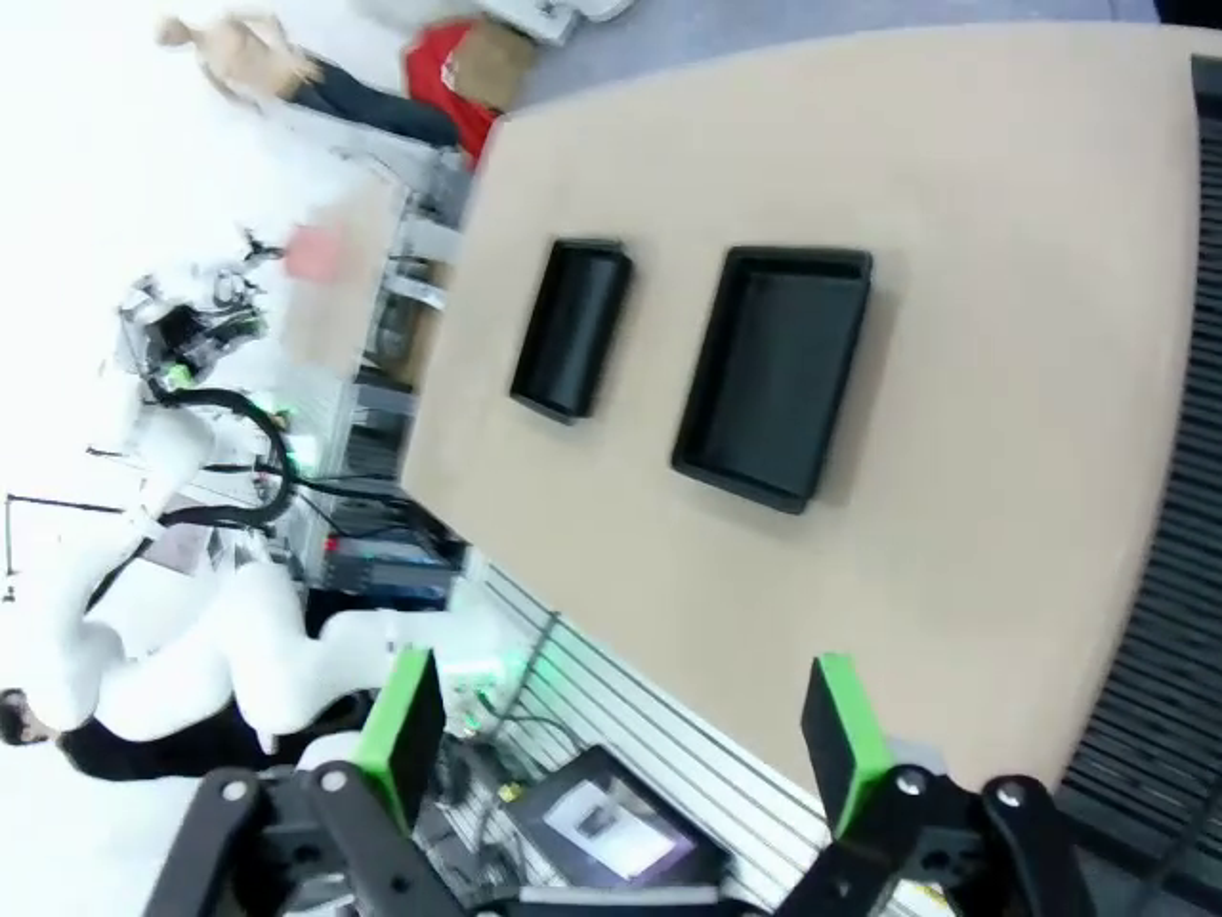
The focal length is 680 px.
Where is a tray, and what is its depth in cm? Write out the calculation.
Pixel: (787, 316)
Endpoints: (738, 493), (805, 250)
Size in pixels = sqrt((805 - 738)^2 + (493 - 250)^2) = 252 px
True size ≈ 19.1 cm
Distance from the camera = focal length * true size / size in pixels = 680 * 19.1 / 252 = 51.5 cm
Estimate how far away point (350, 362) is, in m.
1.783
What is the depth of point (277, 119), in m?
2.862
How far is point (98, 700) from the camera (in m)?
0.678
